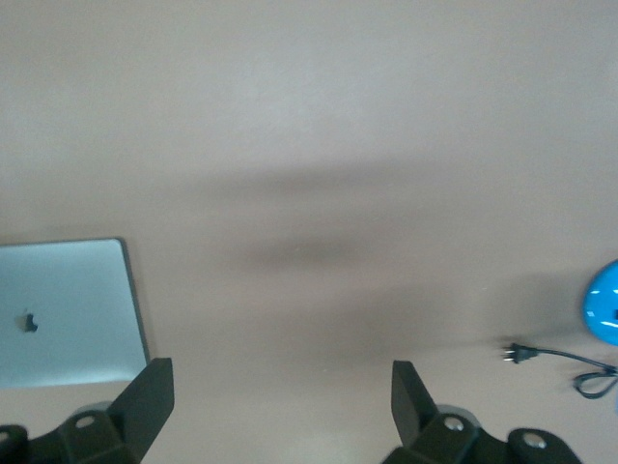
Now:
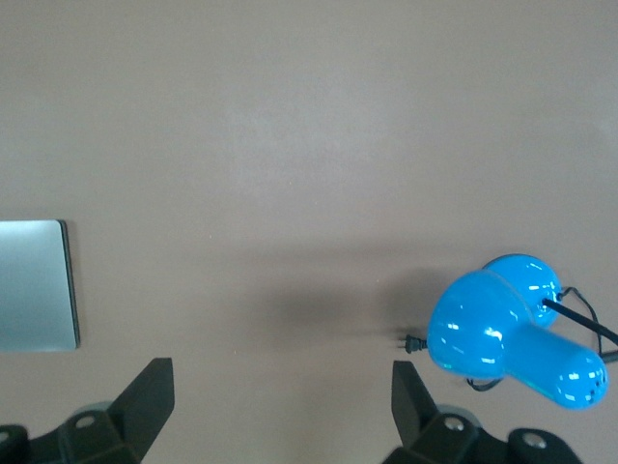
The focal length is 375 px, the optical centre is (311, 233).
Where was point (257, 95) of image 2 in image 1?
[351, 77]
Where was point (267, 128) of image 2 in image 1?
[364, 118]
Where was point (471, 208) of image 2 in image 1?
[596, 204]
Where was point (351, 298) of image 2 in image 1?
[454, 307]
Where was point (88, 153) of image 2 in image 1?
[145, 156]
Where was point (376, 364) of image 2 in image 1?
[477, 374]
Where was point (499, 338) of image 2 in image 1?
out of view
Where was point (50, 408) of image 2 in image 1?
hidden
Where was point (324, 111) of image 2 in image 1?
[433, 95]
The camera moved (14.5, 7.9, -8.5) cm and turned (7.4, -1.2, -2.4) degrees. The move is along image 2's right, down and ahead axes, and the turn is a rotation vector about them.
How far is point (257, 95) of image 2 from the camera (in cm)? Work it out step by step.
Match in image 1: (351, 77)
Lens distortion: small
Corrected for the turn = (351, 77) rotated by (-7.4, 1.2, 2.4) degrees = (362, 133)
Parallax in x = 362 - 257 = 105 px
Pixels from centre = 362 - 311 = 51 px
Depth = (focal length · move right - pixels from centre · move ahead) / parallax = (375 · 14.5 - 51 · (-8.5)) / 105 = (5437.5 - (-433.5)) / 105 = 5871 / 105 = 55.9 cm
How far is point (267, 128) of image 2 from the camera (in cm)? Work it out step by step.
Match in image 1: (364, 118)
Lens distortion: small
Corrected for the turn = (364, 118) rotated by (-7.4, 1.2, 2.4) degrees = (374, 171)
Parallax in x = 374 - 267 = 107 px
Pixels from centre = 374 - 311 = 63 px
Depth = (focal length · move right - pixels from centre · move ahead) / parallax = (375 · 14.5 - 63 · (-8.5)) / 107 = (5437.5 - (-535.5)) / 107 = 5973 / 107 = 55.8 cm
